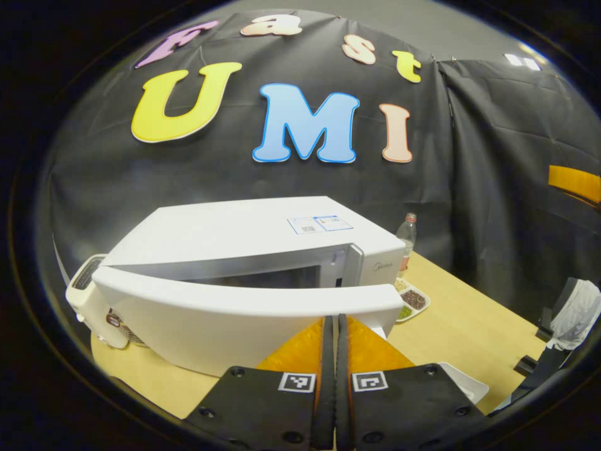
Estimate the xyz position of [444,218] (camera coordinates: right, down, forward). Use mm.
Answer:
(760, -50, 862)

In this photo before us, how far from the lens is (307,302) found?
0.458ft

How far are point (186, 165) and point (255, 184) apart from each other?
0.230 m

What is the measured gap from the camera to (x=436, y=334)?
315 millimetres

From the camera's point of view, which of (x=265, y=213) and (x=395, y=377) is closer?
(x=395, y=377)

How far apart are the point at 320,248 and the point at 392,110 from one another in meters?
0.796

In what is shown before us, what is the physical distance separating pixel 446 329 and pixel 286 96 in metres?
0.879

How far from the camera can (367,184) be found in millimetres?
714

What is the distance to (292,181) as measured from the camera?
0.627 metres

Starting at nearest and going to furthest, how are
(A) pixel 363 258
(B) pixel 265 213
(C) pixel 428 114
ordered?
(A) pixel 363 258
(B) pixel 265 213
(C) pixel 428 114

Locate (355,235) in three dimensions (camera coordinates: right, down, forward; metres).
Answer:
(0.075, 0.016, 0.265)

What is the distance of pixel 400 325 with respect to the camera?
1.196 ft

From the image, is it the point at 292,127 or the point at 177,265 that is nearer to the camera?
the point at 177,265

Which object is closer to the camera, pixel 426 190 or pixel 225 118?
pixel 225 118

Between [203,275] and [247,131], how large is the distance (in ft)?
1.648

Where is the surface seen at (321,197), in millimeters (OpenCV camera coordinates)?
(50, -77, 479)

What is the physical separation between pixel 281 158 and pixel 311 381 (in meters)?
0.621

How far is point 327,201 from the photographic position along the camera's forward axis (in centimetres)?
44.5

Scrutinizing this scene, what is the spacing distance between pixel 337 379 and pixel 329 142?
2.270ft

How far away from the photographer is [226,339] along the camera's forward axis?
13.5 cm

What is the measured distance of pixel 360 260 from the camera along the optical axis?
0.773 feet

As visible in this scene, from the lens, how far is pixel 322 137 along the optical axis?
2.012 feet

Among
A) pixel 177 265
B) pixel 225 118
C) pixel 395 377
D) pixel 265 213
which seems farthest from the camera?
pixel 225 118
